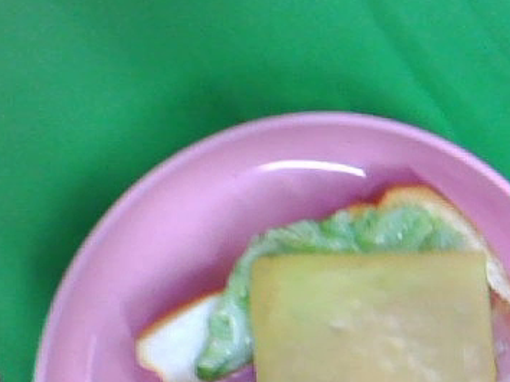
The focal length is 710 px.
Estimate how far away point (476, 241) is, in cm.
27.2
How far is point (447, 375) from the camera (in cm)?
24.9
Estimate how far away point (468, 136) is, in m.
0.299
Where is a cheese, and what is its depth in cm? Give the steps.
Position in the image: (373, 353)
Edge pixels: (257, 379), (494, 357)
Size in the image = √((494 - 257)² + (379 - 357)²) = 238 px
True size ≈ 8.4 cm
Distance = focal length · true size / size in the image = 710 · 8.4 / 238 = 25.1 cm
